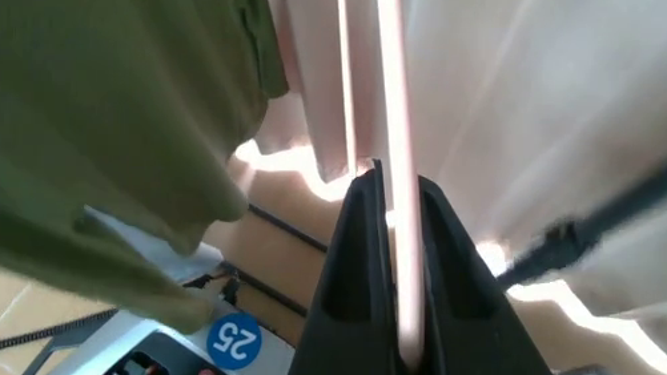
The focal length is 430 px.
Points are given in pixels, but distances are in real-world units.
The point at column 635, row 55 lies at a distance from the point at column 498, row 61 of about 140mm.
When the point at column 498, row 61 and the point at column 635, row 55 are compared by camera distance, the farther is the point at column 498, row 61.
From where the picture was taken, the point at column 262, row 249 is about 1081mm away.
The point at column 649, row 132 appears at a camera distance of 487mm.
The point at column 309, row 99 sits 824mm from the camera.
